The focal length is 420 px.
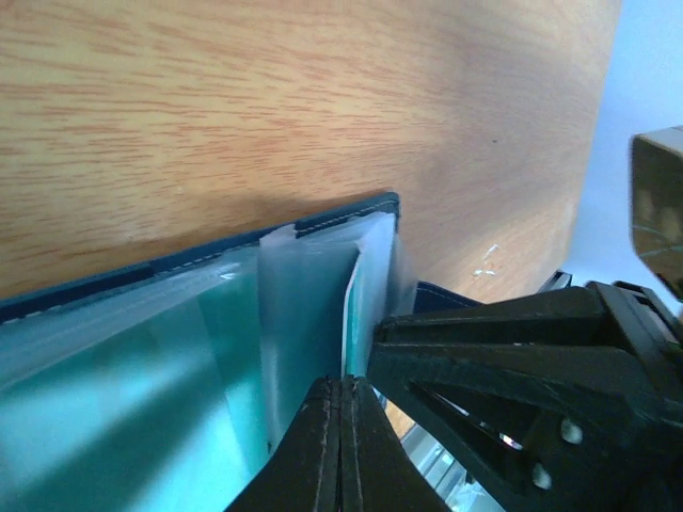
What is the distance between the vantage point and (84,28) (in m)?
0.07

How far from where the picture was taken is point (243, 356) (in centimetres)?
11.3

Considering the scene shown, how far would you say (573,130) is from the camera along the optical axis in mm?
421

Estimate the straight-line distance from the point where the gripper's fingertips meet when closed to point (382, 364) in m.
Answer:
0.05

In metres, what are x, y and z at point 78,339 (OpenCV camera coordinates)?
(-0.049, 0.016, 0.079)

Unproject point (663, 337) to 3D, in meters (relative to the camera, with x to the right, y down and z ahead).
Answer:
(0.105, 0.027, 0.133)

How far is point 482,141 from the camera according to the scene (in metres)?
0.23

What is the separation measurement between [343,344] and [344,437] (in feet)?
0.23

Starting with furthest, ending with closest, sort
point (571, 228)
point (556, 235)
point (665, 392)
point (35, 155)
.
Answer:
point (571, 228)
point (556, 235)
point (665, 392)
point (35, 155)

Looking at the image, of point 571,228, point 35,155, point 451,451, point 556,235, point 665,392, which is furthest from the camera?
point 571,228

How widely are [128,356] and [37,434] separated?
0.064 ft

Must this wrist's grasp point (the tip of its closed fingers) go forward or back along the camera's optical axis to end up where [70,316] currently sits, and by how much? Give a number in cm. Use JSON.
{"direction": "back", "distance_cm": 1.8}

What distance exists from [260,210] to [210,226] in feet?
0.05

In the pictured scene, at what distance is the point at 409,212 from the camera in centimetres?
17.6

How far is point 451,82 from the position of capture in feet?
0.60

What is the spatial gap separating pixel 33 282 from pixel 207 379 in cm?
4.6

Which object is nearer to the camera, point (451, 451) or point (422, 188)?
point (451, 451)

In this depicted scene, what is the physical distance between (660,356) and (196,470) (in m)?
0.14

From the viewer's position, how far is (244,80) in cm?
9.7

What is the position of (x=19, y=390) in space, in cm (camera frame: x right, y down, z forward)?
(-5.5, 2.4, 7.1)

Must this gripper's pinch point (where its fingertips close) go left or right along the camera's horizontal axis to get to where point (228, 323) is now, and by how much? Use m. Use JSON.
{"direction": "left", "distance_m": 0.028}

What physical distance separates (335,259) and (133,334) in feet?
0.20

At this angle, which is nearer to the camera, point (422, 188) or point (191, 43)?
point (191, 43)

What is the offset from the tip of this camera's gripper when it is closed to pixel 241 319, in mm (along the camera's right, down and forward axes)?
(-26, -16, 14)

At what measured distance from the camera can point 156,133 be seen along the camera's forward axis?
8.3 centimetres

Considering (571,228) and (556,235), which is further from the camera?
(571,228)

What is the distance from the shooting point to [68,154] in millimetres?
72
